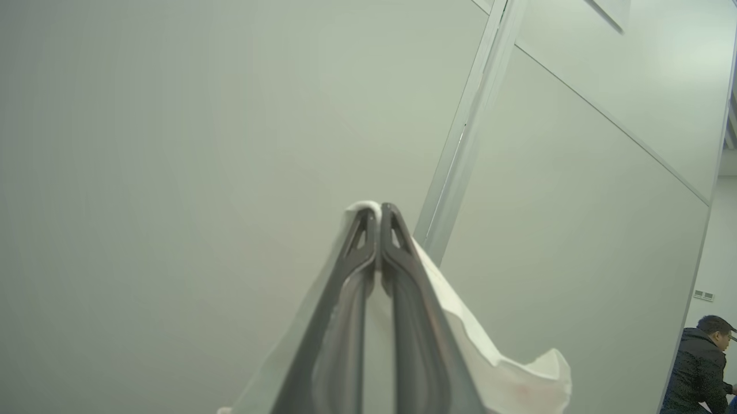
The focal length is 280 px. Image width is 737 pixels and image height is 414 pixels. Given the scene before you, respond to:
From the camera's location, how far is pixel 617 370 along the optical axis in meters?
0.65

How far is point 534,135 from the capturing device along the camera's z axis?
0.53 metres

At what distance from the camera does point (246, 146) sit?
376mm

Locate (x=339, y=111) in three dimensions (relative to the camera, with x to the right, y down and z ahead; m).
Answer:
(-0.041, -0.130, 0.419)

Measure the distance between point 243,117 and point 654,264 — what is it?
0.98 meters

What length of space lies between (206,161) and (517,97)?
52.9 cm

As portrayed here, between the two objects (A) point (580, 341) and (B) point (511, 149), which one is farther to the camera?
(A) point (580, 341)

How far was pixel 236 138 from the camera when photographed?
371 mm

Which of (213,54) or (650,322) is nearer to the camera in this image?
(213,54)

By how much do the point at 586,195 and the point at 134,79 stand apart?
31.70 inches

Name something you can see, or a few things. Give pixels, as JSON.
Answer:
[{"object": "garment", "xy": [495, 368]}, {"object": "dark jacket", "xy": [699, 368]}]

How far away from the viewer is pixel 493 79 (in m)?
0.50

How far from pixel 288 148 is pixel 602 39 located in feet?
2.33

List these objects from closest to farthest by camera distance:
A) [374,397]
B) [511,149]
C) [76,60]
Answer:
[76,60] < [374,397] < [511,149]

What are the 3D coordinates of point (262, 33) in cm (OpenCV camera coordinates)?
(-14.1, -22.3, 37.3)

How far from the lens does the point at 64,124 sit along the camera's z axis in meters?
0.30

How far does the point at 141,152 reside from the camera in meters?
0.33

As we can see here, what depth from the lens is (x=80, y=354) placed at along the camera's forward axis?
1.006 feet
